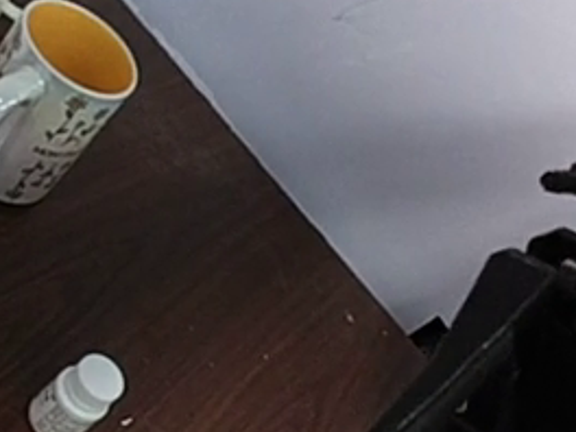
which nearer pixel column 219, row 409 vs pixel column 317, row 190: Pixel column 219, row 409
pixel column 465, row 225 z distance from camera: 31 inches
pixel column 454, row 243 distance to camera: 31 inches
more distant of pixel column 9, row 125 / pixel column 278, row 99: Pixel column 278, row 99
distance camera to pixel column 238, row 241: 26 inches
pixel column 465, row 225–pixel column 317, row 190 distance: 7 inches
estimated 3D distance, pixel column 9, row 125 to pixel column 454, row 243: 20 inches
